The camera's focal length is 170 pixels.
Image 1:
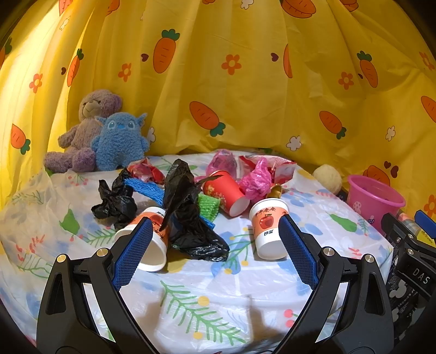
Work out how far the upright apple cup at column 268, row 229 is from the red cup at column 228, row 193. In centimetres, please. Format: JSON {"answer_cm": 11}
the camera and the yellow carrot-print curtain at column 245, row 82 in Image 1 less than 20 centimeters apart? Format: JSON {"answer": false}
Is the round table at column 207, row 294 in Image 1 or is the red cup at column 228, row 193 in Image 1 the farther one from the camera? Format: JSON {"answer": "red cup"}
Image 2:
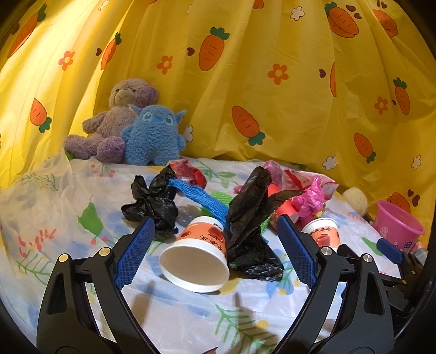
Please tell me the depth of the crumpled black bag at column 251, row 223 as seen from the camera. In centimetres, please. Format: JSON {"answer_cm": 15}
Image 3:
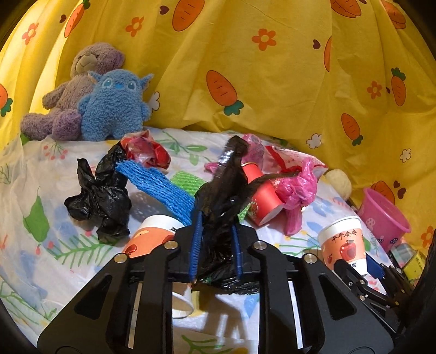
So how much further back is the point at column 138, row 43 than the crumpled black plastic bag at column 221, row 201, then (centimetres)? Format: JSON {"answer_cm": 24}
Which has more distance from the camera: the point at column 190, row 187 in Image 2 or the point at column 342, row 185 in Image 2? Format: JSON {"answer": "point at column 342, row 185 in Image 2"}
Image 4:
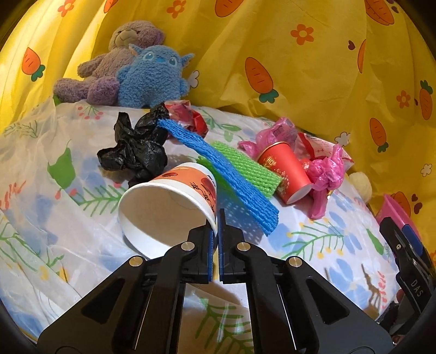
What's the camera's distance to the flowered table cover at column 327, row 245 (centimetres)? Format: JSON {"answer_cm": 18}
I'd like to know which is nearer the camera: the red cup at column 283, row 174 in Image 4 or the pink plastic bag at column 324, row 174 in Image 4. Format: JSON {"answer": "pink plastic bag"}
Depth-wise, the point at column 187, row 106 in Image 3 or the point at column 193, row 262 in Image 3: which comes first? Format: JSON {"answer": "point at column 193, row 262 in Image 3"}
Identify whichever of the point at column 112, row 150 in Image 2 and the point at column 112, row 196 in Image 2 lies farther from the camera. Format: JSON {"answer": "point at column 112, row 150 in Image 2"}
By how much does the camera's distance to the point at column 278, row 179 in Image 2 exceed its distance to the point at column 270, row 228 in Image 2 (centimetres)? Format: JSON {"answer_cm": 7}
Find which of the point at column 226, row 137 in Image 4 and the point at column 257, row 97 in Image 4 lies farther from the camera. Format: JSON {"answer": "point at column 257, row 97 in Image 4"}
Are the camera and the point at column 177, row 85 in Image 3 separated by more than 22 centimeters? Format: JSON {"answer": true}
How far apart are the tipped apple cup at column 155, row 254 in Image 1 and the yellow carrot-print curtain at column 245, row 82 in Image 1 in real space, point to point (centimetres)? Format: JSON {"answer_cm": 55}
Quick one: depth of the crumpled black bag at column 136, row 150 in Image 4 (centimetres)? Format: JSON {"answer_cm": 17}
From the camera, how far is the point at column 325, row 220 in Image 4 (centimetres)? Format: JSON {"answer_cm": 23}
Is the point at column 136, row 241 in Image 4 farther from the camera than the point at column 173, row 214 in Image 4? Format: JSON {"answer": false}
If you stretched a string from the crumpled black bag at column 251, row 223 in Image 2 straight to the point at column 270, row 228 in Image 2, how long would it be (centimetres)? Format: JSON {"answer_cm": 16}
